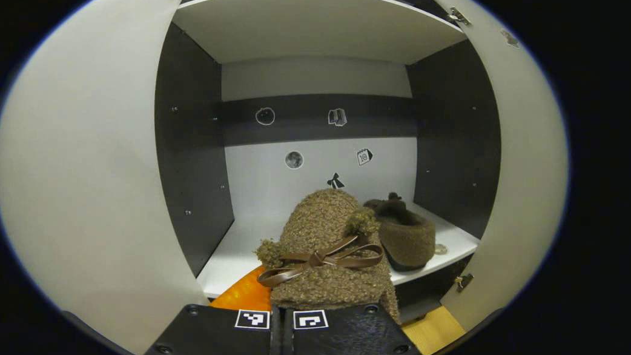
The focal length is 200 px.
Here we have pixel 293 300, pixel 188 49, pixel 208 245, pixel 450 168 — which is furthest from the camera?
pixel 450 168

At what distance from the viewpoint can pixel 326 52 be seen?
1.213 feet

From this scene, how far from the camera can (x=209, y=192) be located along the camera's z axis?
31.5 cm

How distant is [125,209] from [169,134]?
13.8cm

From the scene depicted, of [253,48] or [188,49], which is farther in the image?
[253,48]

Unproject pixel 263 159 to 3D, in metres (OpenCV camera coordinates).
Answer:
(-0.119, -0.048, 0.430)

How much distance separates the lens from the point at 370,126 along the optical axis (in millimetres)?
453

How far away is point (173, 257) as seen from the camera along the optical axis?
146mm

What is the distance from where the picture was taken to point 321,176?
0.463 meters

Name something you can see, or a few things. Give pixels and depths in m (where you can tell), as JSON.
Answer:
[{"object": "matching shoe", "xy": [405, 236], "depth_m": 0.228}, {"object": "leather bow", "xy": [318, 260]}]

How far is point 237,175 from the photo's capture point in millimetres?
428

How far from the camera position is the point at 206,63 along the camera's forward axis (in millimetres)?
273

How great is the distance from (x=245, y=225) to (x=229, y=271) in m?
0.177

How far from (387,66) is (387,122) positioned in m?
0.185

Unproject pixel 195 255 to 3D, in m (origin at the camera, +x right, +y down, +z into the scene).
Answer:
(-0.176, 0.137, 0.229)

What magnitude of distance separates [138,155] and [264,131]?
1.051 ft

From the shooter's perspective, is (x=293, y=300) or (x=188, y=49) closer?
(x=293, y=300)

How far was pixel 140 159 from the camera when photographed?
11.5 cm
